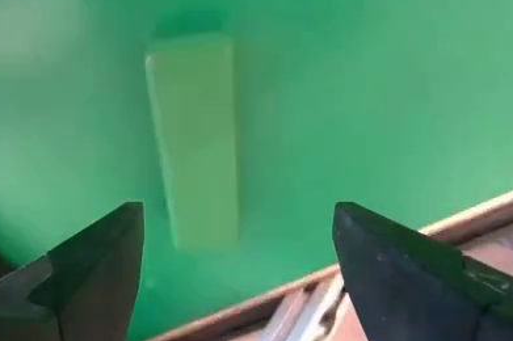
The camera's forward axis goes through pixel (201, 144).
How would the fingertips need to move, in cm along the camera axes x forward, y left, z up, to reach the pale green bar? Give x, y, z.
(3.1, 1.2, 2.1)
